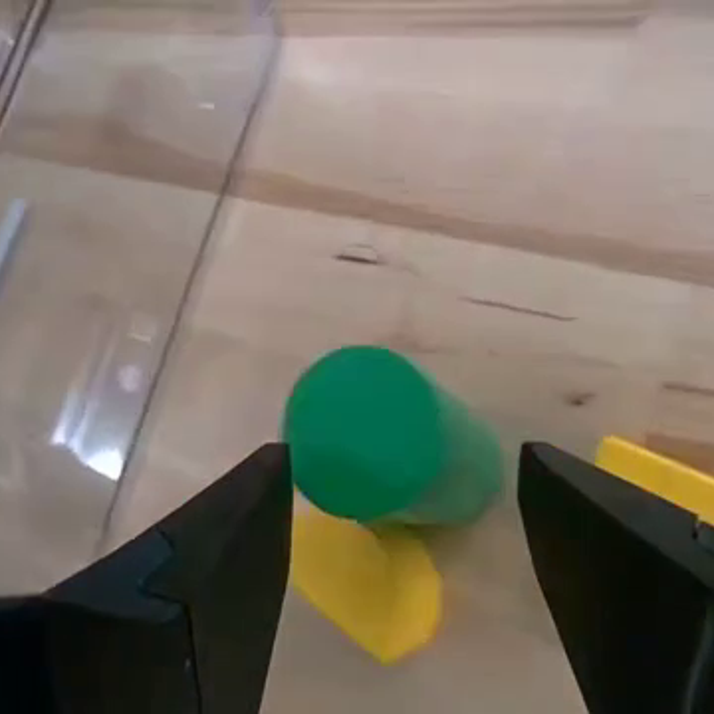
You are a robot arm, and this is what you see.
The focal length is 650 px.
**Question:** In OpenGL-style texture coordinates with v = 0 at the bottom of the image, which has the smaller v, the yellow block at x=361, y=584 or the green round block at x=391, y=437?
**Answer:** The yellow block

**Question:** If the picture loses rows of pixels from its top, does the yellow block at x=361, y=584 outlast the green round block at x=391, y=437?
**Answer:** Yes

